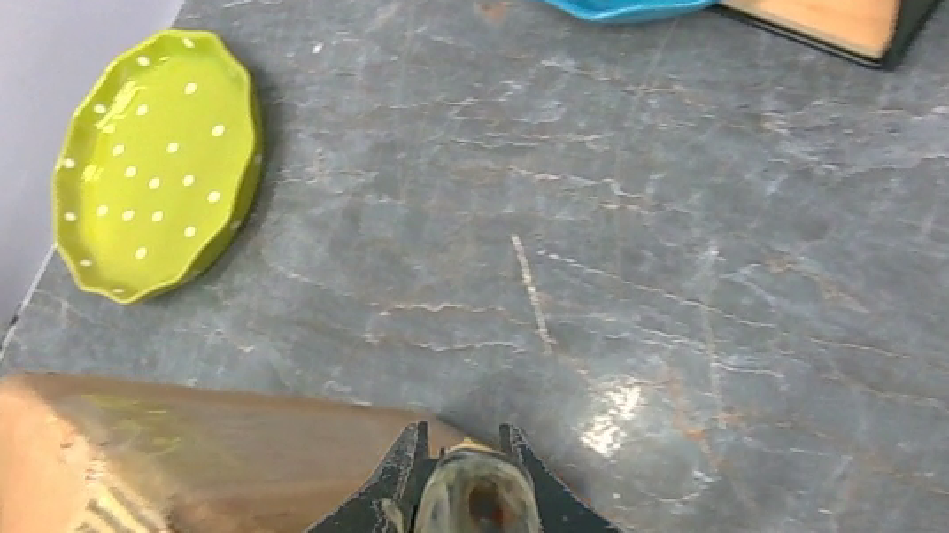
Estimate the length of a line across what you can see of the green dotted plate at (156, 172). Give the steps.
Actual size ≈ 19.3 cm
Opposite edges: (115, 301), (204, 32)
Size in pixels = √((204 - 115)² + (301 - 32)²) = 283 px
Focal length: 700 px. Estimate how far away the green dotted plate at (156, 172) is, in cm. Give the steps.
Distance from the camera = focal length · actual size / size in pixels = 700 · 19.3 / 283 = 47.7 cm
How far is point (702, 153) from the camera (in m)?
0.329
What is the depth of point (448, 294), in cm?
37.8
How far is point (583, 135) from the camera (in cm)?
35.8
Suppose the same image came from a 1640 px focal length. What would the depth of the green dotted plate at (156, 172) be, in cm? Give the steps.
Distance from the camera = focal length · actual size / size in pixels = 1640 · 19.3 / 283 = 111.8 cm
